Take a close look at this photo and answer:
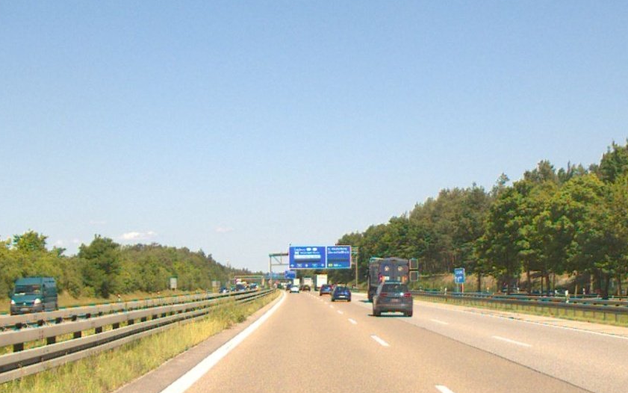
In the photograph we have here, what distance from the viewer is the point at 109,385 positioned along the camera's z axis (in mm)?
16939

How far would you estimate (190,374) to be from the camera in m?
19.4

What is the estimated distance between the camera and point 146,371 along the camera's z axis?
20.2 m

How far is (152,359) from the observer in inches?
838

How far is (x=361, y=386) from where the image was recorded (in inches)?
699

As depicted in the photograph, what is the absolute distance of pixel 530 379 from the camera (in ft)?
61.4

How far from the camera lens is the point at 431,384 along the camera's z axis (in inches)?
713

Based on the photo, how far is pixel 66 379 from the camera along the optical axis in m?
14.7

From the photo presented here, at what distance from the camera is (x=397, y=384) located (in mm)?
18090
